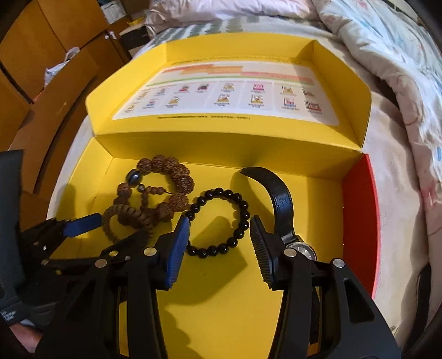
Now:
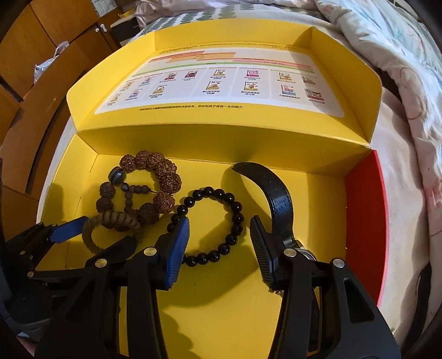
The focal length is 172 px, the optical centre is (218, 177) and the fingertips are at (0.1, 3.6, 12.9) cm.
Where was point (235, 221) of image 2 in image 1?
[242, 217]
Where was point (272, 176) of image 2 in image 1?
[275, 178]
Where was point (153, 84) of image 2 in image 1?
[168, 95]
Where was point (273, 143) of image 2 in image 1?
[276, 149]
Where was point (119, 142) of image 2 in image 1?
[135, 147]
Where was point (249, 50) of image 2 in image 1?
[255, 63]
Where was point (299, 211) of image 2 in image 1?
[299, 210]
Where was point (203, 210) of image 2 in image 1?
[214, 208]
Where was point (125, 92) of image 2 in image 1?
[142, 100]
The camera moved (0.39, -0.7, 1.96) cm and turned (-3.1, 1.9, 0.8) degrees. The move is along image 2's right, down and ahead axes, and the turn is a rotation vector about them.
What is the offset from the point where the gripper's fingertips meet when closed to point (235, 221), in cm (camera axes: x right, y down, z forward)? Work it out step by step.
Match in image 1: (242, 217)
Lens distortion: small
Without the rotation = (242, 217) rotated by (3.1, -1.9, -0.8) degrees = (236, 207)
Shift in y = 207 − 221 = -14 px
Pixels from centre = 207 − 177 = 30 px
Depth = (focal length × move down − pixels from centre × move ahead) / shift = (172 × (-0.7) − 30 × 1.96) / (-14) = (-120.4 − 58.8) / (-14) = -179.2 / (-14) = 12.8 cm
Right of the camera = (x − centre x) × depth / focal length = (235 − 218) × 12.8 / 172 = 1.3 cm
Down from the camera = (y − centre y) × depth / focal length = (221 − 177) × 12.8 / 172 = 3.3 cm
Offset = (right, down, depth) − fingertips = (1.3, 3.3, 12.8) − (0.1, 3.6, 12.9) = (1.2, -0.3, -0.1) cm
Between the fingers? yes
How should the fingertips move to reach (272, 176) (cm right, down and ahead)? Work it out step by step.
Match in image 1: (275, 178)
Lens distortion: small
Without the rotation = (275, 178) rotated by (3.1, -1.9, -0.8) degrees = (269, 168)
Shift in y = 168 − 176 = -8 px, too small to triangulate
Depth by eye ≈ 11.7 cm
Right of the camera = (x − centre x) × depth / focal length = (272 − 218) × 11.7 / 172 = 3.7 cm
Down from the camera = (y − centre y) × depth / focal length = (176 − 177) × 11.7 / 172 = -0.1 cm
Offset = (right, down, depth) − fingertips = (3.7, -0.1, 11.7) − (0.1, 3.6, 12.9) = (3.6, -3.7, -1.2) cm
Between the fingers? no
